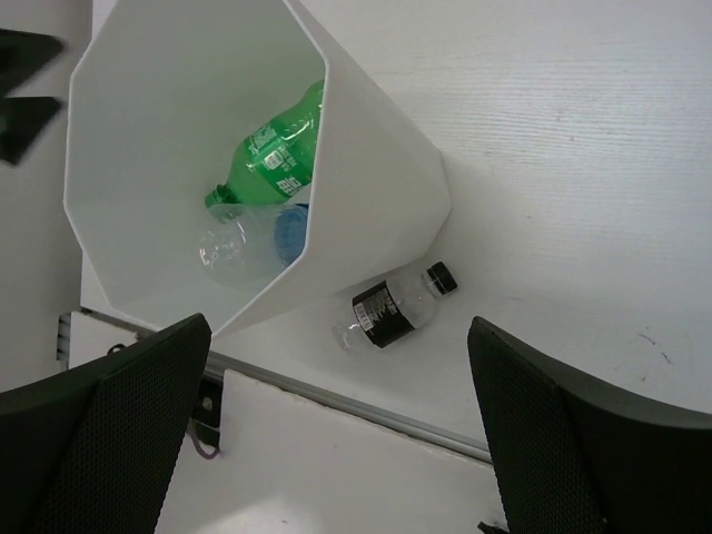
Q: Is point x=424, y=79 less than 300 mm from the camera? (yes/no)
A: no
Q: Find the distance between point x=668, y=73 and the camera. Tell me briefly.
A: In camera coordinates, point x=668, y=73 has a depth of 360 mm.
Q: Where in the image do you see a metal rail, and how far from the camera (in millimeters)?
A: x=367, y=406, 519 mm
